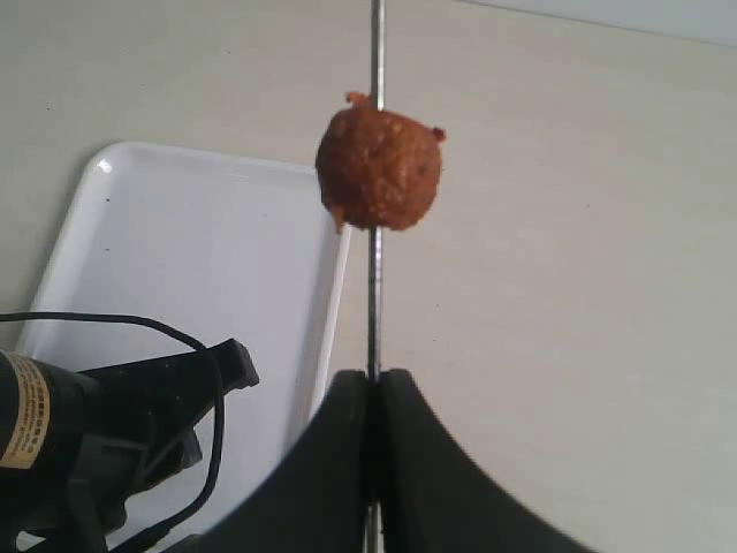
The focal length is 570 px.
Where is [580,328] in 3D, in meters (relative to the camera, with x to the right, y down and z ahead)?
(0.140, 0.049, 0.373)

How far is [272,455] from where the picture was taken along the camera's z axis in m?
0.344

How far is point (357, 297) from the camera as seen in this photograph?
38.1 centimetres

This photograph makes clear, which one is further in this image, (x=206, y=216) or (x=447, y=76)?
(x=447, y=76)

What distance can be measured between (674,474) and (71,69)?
511 mm

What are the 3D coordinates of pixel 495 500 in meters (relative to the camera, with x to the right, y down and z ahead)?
(0.016, 0.031, 0.072)

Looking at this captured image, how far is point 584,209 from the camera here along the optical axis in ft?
1.331

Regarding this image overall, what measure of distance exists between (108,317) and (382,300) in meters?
0.180

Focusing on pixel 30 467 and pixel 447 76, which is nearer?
pixel 30 467

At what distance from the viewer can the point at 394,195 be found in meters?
0.096

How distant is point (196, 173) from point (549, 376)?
281 millimetres

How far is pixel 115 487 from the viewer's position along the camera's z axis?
22.1cm

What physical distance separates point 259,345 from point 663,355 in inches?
10.22

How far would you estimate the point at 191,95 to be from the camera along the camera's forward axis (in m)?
0.442

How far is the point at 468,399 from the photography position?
35.6 cm

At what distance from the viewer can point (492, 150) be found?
42.4cm

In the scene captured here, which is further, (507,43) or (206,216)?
(507,43)
